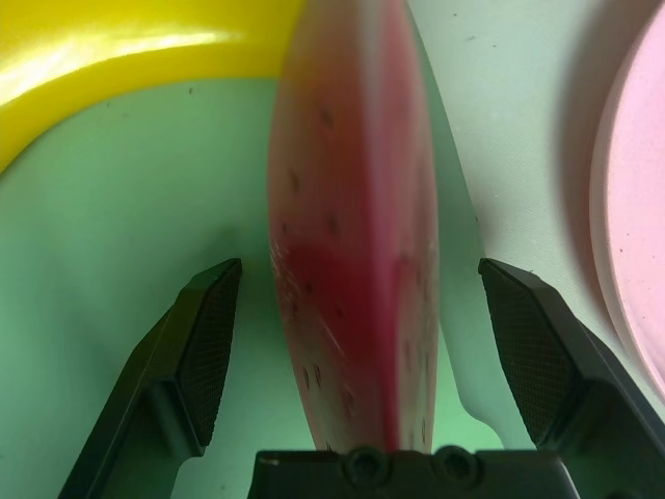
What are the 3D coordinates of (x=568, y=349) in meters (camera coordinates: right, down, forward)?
(0.048, 0.020, 0.081)

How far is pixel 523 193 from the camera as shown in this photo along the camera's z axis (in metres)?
0.14

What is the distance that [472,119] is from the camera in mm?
135

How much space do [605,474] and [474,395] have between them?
0.214ft

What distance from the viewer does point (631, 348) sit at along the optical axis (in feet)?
0.45

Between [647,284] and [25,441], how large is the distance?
0.21m

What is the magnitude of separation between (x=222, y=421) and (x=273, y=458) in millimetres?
74

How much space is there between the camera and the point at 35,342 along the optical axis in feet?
0.41

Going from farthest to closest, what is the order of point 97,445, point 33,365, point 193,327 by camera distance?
point 33,365
point 193,327
point 97,445

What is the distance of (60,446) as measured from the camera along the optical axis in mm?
126

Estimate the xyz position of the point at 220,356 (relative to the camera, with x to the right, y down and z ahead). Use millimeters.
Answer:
(-27, 27, 103)

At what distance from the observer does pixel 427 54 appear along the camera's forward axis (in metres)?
0.13

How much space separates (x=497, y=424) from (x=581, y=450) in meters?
0.06

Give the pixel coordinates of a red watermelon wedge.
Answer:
[354, 282]

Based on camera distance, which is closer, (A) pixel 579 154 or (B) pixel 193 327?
(B) pixel 193 327

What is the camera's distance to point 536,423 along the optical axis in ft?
0.29

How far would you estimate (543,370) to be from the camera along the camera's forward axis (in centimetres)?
8.9

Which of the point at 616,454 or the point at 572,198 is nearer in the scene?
the point at 616,454
